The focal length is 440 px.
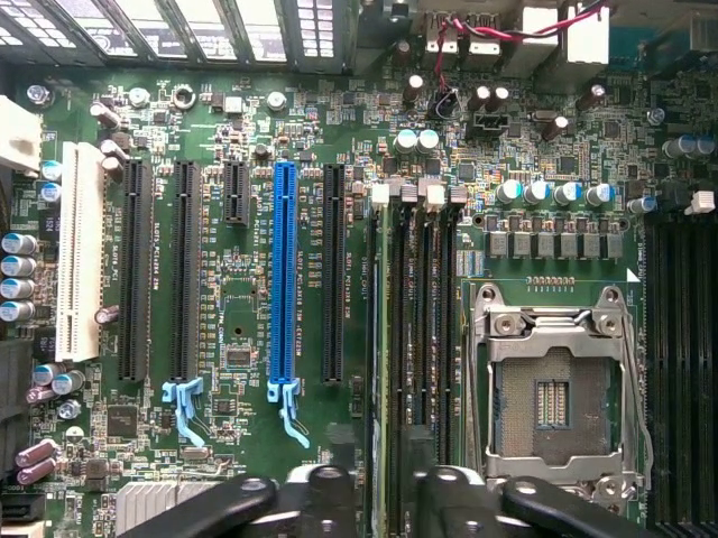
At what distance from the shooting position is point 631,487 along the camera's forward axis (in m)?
0.190

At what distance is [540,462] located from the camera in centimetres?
18.7

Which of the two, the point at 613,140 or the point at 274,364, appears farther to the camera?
the point at 613,140

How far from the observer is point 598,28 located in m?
0.170

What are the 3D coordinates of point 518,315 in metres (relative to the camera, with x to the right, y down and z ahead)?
(0.069, 0.018, 0.189)

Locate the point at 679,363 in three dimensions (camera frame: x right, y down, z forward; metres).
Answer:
(0.141, 0.039, 0.192)

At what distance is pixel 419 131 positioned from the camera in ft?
0.638

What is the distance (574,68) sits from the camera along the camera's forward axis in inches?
6.93

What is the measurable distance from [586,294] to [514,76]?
0.335 feet

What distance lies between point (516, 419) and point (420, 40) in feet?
0.555

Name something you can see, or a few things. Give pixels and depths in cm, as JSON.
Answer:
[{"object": "board", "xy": [249, 224], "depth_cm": 18.9}, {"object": "empty CPU socket", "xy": [550, 392], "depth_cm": 19.1}, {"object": "ram", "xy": [385, 336], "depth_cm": 18.0}]

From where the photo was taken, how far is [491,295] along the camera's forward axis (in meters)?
0.193

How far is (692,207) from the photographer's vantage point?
0.606 ft

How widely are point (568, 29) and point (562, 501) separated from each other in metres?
0.166

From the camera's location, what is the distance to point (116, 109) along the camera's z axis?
188mm

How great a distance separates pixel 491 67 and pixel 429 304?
0.351ft
